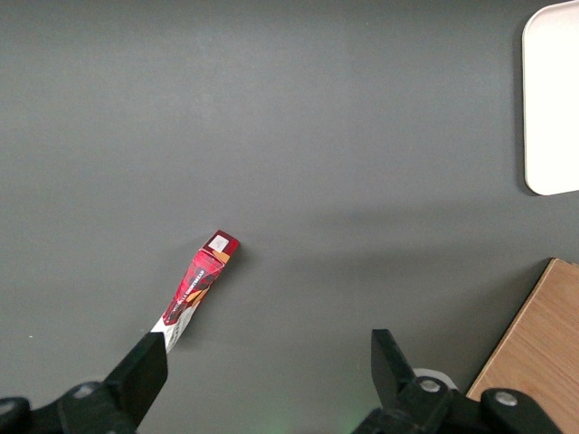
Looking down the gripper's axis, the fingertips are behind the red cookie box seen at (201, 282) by 309 mm.
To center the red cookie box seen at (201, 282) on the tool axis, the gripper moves 111 mm left and 83 mm down.
